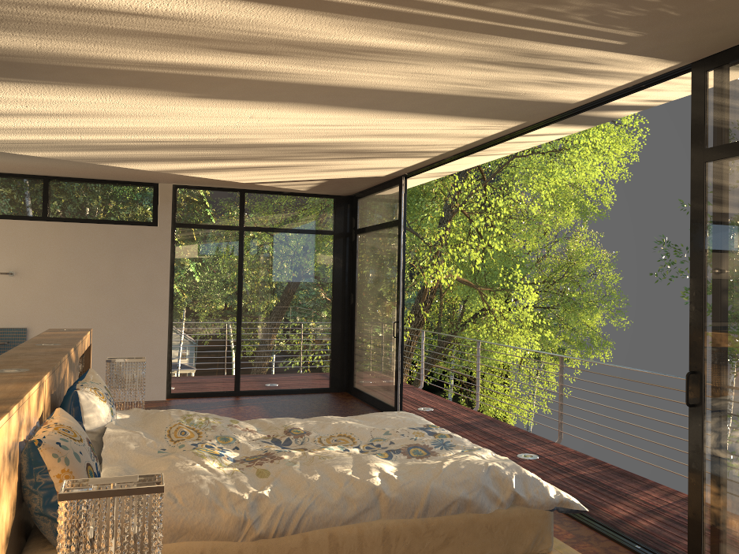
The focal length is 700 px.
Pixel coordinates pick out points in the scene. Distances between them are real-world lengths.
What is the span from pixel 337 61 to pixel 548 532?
2.08m

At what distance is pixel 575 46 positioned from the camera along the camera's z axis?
271 cm

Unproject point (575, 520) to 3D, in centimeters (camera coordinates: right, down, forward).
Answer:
(122, 144, 409)

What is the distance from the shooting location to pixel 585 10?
7.43 ft

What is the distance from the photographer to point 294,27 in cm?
214

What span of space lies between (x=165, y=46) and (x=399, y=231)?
5.05 m

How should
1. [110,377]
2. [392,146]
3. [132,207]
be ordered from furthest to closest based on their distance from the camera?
[132,207] > [392,146] > [110,377]

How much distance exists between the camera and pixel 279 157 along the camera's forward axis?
15.9 ft

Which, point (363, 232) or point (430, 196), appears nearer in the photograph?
point (363, 232)

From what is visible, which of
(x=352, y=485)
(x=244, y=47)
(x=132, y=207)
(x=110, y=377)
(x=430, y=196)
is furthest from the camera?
(x=430, y=196)

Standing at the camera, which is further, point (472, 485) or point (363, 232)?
point (363, 232)

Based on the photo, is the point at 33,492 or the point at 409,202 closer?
the point at 33,492

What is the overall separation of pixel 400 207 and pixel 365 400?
238 centimetres

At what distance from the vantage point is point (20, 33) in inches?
76.7

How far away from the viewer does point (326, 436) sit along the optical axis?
367 centimetres

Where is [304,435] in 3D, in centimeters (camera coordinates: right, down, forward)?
(-33, 81, 360)

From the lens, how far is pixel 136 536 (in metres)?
1.81

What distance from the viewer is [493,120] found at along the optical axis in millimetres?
4322

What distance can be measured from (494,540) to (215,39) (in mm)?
2149

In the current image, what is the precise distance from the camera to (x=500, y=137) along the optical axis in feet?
16.7

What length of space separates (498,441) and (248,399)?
131 inches

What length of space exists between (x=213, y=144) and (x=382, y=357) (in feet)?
13.3

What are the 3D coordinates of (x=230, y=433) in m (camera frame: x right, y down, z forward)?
(-0.67, 0.76, 3.46)
